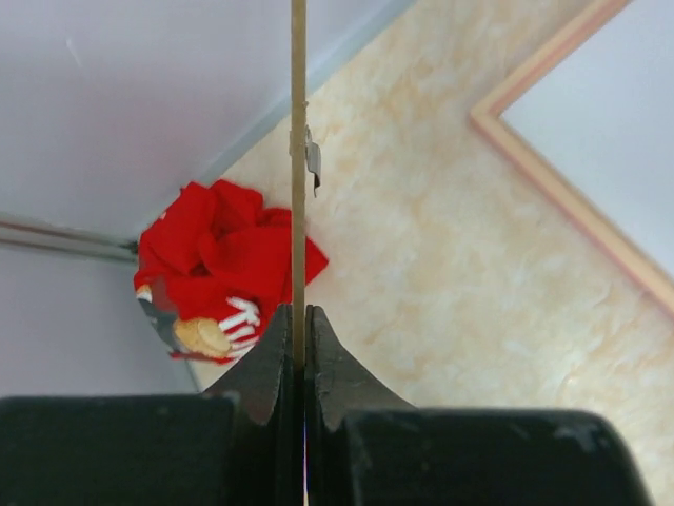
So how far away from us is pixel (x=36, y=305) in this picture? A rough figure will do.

~53 centimetres

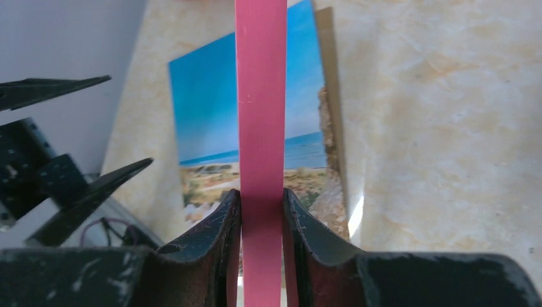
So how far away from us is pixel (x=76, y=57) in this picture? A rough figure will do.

~56 centimetres

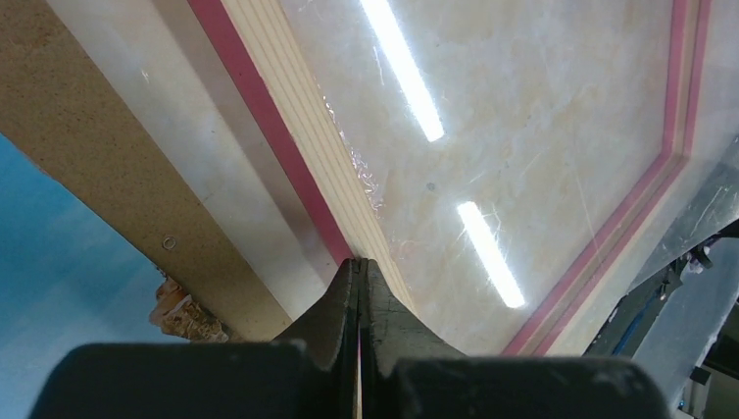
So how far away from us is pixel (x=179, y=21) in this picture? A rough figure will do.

~11 centimetres

